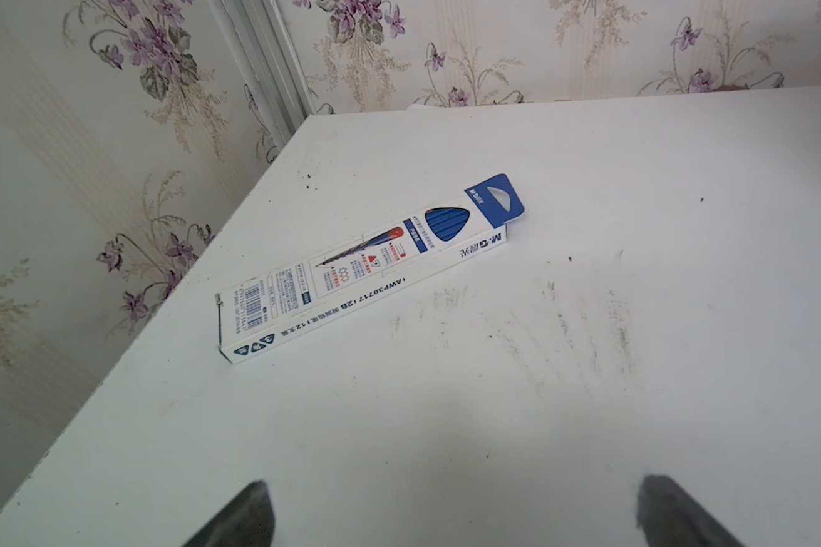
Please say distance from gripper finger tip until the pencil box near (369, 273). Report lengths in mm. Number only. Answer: 180
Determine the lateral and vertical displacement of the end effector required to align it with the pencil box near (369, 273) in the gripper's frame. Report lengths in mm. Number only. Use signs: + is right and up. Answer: (-57, -37)
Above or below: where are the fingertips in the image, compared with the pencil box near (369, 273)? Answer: below
